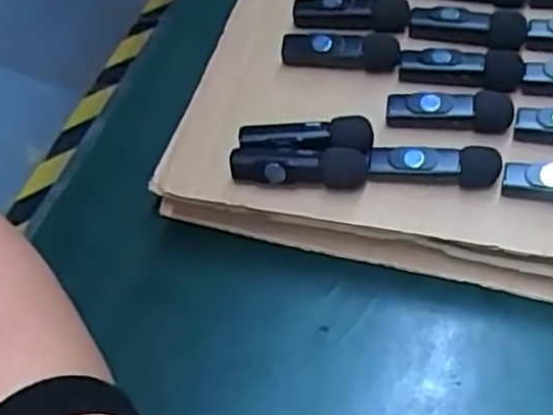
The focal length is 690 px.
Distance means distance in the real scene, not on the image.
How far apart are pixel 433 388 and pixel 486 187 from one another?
0.10 metres

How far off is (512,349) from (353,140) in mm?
132

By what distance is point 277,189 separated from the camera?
344 millimetres

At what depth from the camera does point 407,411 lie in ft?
1.06

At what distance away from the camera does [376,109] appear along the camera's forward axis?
35.5 cm

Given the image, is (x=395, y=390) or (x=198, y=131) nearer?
(x=395, y=390)

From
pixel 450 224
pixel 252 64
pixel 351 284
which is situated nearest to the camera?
pixel 450 224

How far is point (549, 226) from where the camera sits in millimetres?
313

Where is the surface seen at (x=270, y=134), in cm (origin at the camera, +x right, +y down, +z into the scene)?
(-0.1, -3.5, 34.7)

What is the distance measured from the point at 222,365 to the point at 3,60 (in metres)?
1.27

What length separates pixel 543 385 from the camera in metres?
0.32

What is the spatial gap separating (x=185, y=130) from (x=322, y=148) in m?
0.09

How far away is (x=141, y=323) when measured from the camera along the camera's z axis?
1.178ft

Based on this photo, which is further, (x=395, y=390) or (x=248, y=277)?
(x=248, y=277)

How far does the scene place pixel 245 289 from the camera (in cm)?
36.8

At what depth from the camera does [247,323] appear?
1.172ft

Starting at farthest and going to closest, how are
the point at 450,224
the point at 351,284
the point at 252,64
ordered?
the point at 252,64 → the point at 351,284 → the point at 450,224

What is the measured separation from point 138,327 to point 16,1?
133.0 cm

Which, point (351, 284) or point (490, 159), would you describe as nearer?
point (490, 159)

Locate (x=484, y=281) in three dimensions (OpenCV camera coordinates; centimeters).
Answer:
(10.8, 3.9, 34.5)

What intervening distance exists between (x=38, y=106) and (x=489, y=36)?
4.010 ft

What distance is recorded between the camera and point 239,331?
1.164ft

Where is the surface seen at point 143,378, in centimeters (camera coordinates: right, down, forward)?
(-6.0, 8.1, 34.1)
